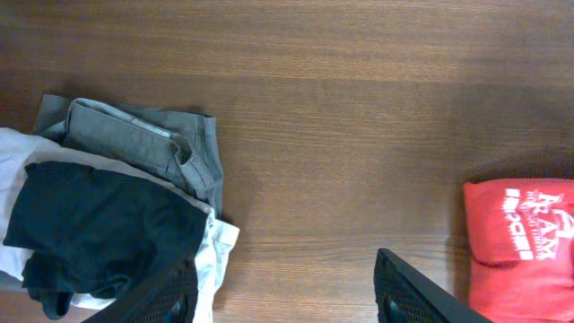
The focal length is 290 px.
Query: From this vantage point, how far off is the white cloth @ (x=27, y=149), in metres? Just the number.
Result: 0.33
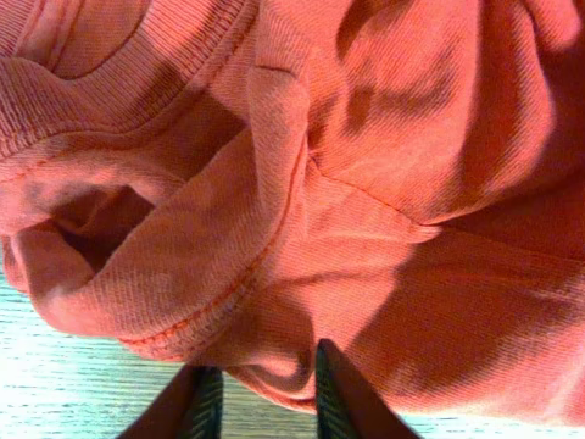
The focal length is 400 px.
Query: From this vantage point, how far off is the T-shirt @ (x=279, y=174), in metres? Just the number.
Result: 0.08
